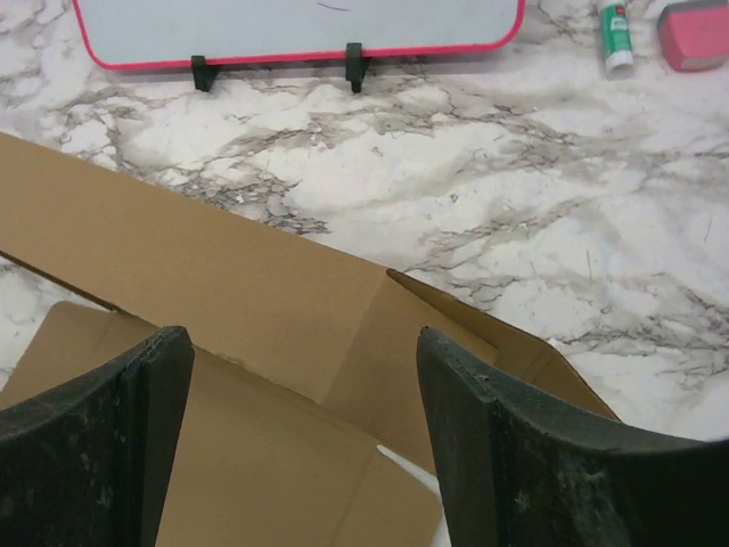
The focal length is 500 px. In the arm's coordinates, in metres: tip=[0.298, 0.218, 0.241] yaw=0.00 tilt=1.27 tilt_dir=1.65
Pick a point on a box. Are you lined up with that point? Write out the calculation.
Box: at (175, 245)
Going straight down, the gripper lands at: (331, 364)
Error right in the picture ≈ -0.069 m
Error up in the picture ≈ 0.056 m
Picture right, in the arm's axes = (cos(yaw), sin(yaw)) = (cos(0.00), sin(0.00)) = (1.000, 0.000)
Picture up, in the arm's axes = (-sin(yaw), cos(yaw)) = (0.000, 1.000)
Move = error right * picture right + error up * picture up = -0.069 * (1.000, 0.000) + 0.056 * (0.000, 1.000) = (-0.069, 0.056) m
Target = tip + move = (0.298, 0.218) + (-0.069, 0.056) = (0.229, 0.274) m
Distance to move = sqrt((-0.069)^2 + 0.056^2) = 0.089 m
Lined up (within 0.02 m)? 0.089 >= 0.02, so no
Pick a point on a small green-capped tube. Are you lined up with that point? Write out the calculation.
Small green-capped tube: at (614, 23)
Going straight down, the gripper lands at: (331, 364)
Error right in the picture ≈ 0.200 m
Error up in the picture ≈ 0.297 m
Picture right, in the arm's axes = (cos(yaw), sin(yaw)) = (cos(0.00), sin(0.00)) = (1.000, 0.000)
Picture up, in the arm's axes = (-sin(yaw), cos(yaw)) = (0.000, 1.000)
Move = error right * picture right + error up * picture up = 0.200 * (1.000, 0.000) + 0.297 * (0.000, 1.000) = (0.200, 0.297) m
Target = tip + move = (0.298, 0.218) + (0.200, 0.297) = (0.498, 0.515) m
Distance to move = sqrt(0.200^2 + 0.297^2) = 0.358 m
Lined up (within 0.02 m)? 0.358 >= 0.02, so no
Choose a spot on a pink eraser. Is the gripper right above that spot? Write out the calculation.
Pink eraser: at (696, 29)
Going straight down, the gripper lands at: (331, 364)
Error right in the picture ≈ 0.251 m
Error up in the picture ≈ 0.275 m
Picture right, in the arm's axes = (cos(yaw), sin(yaw)) = (cos(0.00), sin(0.00)) = (1.000, 0.000)
Picture up, in the arm's axes = (-sin(yaw), cos(yaw)) = (0.000, 1.000)
Move = error right * picture right + error up * picture up = 0.251 * (1.000, 0.000) + 0.275 * (0.000, 1.000) = (0.251, 0.275) m
Target = tip + move = (0.298, 0.218) + (0.251, 0.275) = (0.549, 0.493) m
Distance to move = sqrt(0.251^2 + 0.275^2) = 0.372 m
Lined up (within 0.02 m)? 0.372 >= 0.02, so no
